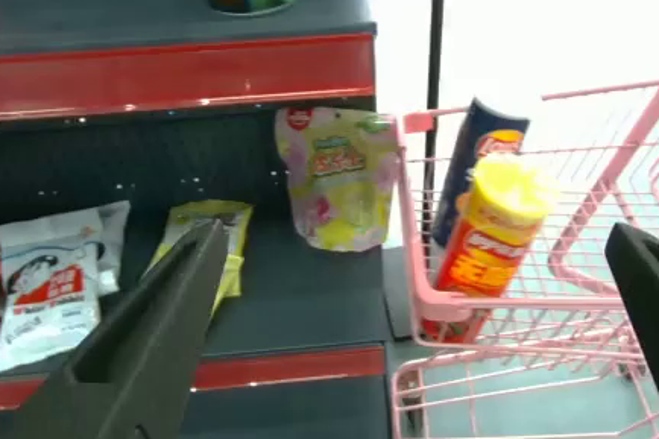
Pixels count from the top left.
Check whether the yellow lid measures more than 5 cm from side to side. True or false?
True.

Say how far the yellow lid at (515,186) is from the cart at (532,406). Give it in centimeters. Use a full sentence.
Going straight from the yellow lid at (515,186) to the cart at (532,406) covers 89.4 cm.

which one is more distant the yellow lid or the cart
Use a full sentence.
Of the pair the yellow lid and the cart, the one farther out is the cart.

